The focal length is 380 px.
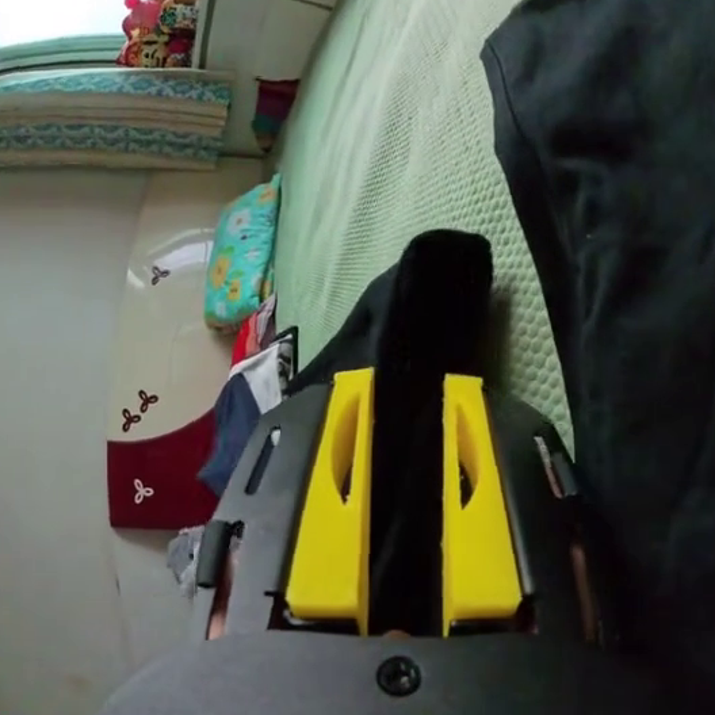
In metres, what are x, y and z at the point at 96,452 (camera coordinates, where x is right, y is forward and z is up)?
(-0.989, 1.220, -0.332)

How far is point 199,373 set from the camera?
145.5 centimetres

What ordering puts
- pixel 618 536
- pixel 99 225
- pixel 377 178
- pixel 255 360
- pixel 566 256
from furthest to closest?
1. pixel 99 225
2. pixel 255 360
3. pixel 377 178
4. pixel 566 256
5. pixel 618 536

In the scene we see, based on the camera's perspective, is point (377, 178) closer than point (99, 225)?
Yes

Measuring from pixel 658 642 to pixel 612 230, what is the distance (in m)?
0.139

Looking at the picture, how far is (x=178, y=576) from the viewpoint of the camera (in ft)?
3.568

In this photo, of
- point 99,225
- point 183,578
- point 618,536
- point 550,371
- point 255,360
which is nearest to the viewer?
point 618,536

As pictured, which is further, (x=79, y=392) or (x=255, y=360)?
(x=79, y=392)

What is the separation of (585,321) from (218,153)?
6.545 feet

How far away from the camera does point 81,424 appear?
4.051ft

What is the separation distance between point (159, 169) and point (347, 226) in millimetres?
1720

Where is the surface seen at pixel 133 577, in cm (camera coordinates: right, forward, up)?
(-84.9, 111.5, -76.9)

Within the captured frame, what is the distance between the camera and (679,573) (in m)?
0.072

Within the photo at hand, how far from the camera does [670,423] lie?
0.274 feet

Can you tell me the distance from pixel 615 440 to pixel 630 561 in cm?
4.1

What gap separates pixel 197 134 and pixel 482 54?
1.735 m

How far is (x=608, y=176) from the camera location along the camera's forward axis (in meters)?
0.103

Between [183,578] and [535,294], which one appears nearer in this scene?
[535,294]

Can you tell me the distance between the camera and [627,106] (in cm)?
9.3

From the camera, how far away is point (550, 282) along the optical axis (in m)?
0.130

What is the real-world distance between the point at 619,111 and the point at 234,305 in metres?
1.297

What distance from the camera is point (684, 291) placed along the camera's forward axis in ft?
0.264

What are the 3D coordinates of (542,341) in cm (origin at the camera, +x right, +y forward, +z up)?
(8.6, 16.3, 0.8)
